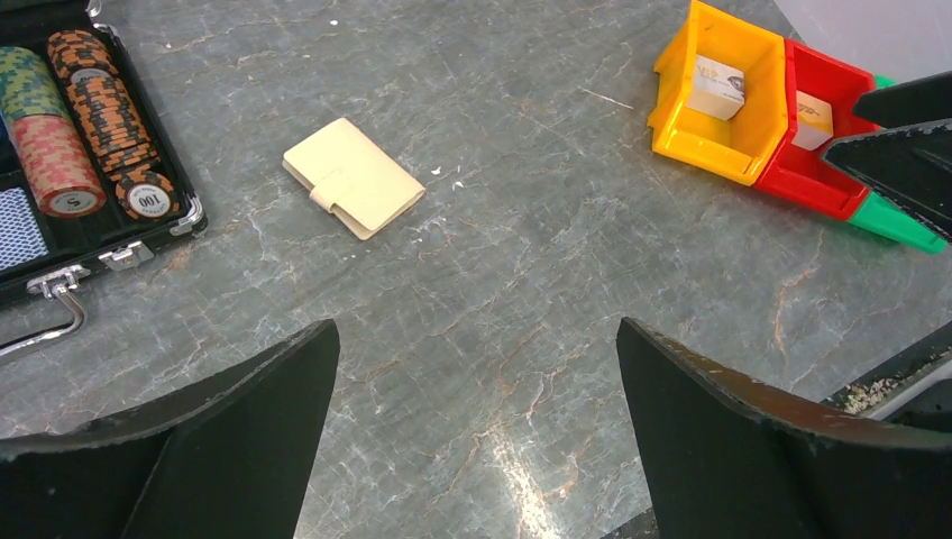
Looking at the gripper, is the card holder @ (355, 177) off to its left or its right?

That's left.

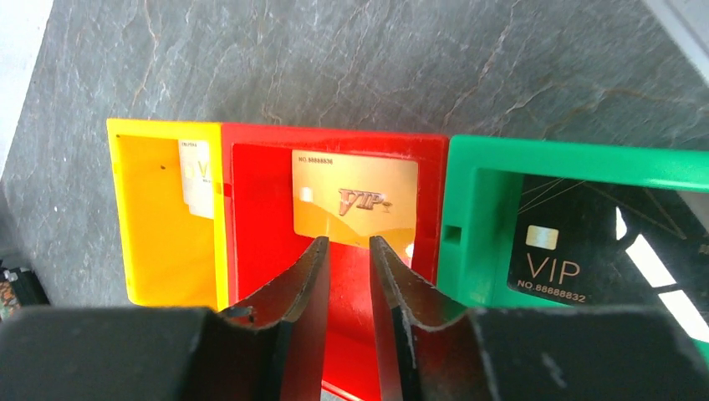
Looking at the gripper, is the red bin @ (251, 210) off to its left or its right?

That's left.

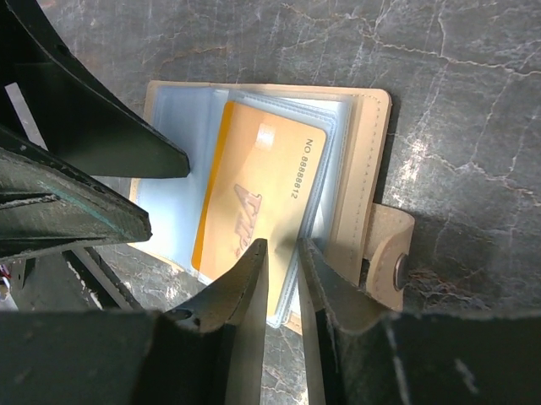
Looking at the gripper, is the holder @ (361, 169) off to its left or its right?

That's right.

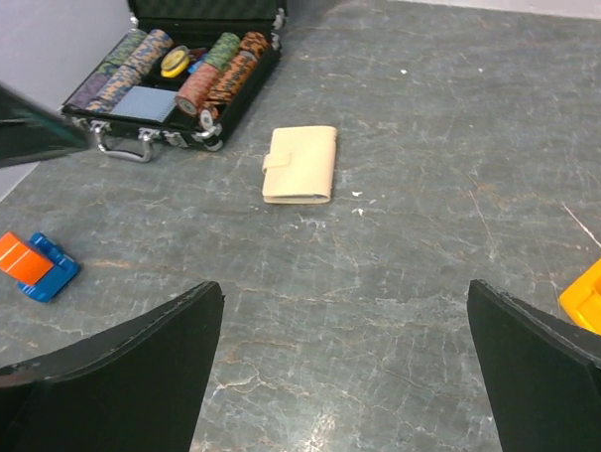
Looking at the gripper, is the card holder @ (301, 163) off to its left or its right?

That's left.

